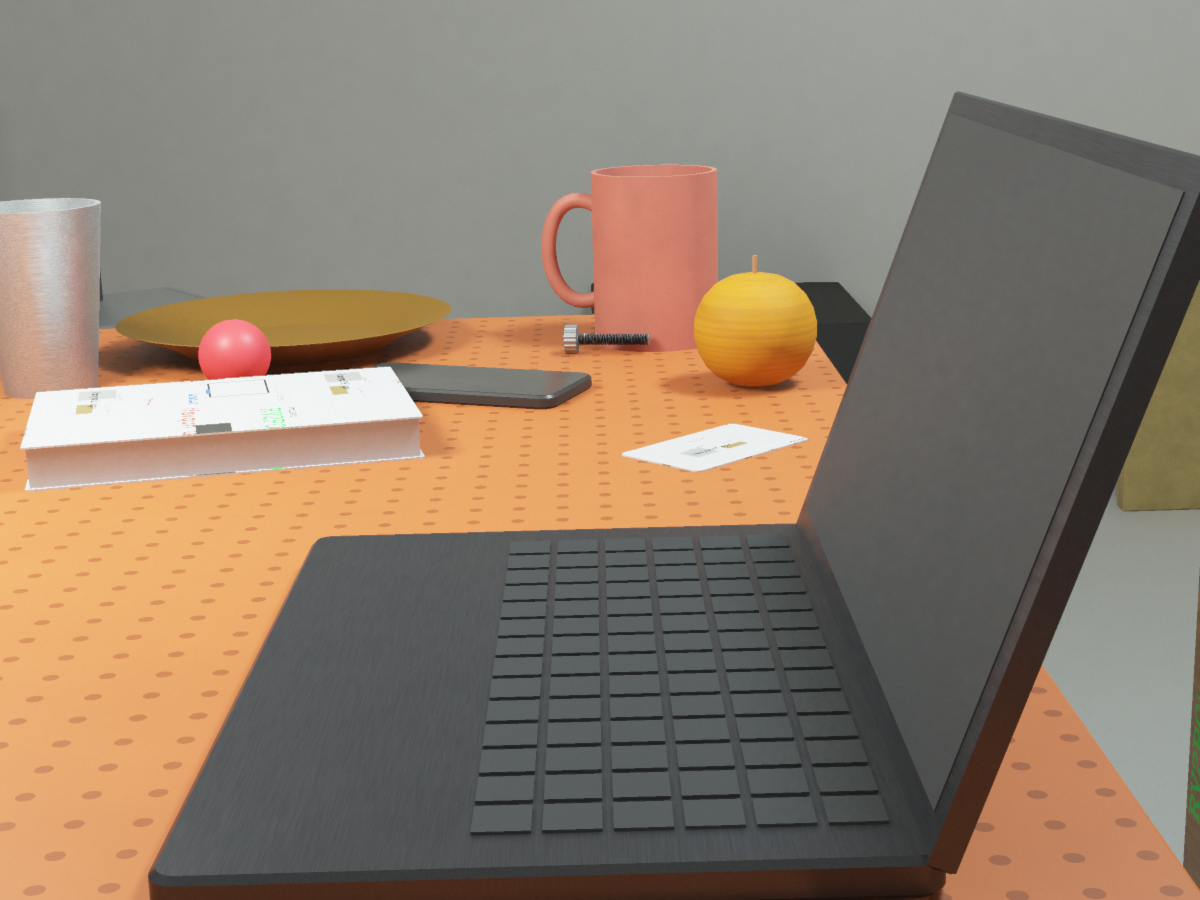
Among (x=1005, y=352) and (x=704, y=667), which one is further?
(x=704, y=667)

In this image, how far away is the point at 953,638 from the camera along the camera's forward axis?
1.635 feet

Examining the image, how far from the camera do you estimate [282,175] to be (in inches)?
165.77

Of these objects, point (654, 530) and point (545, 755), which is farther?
point (654, 530)

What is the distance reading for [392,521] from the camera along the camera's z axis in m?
0.82

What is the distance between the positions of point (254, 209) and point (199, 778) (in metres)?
3.84

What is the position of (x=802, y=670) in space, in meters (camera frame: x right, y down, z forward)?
(0.066, 0.071, 0.590)

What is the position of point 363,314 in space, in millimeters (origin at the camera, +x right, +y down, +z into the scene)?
(-168, -96, 1297)

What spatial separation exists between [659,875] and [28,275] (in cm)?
72.9

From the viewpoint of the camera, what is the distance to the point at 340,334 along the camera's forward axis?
125.3 cm

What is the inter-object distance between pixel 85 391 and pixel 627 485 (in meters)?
0.33

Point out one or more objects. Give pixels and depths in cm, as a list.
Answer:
- laptop (739, 643): 61.6 cm
- cup (49, 295): 107.4 cm

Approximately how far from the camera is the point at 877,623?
580 mm

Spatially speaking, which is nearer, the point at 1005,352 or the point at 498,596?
the point at 1005,352

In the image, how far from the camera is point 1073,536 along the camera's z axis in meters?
0.44

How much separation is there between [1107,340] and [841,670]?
0.585ft

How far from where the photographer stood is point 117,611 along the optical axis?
2.317 feet

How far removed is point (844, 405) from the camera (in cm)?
73.3
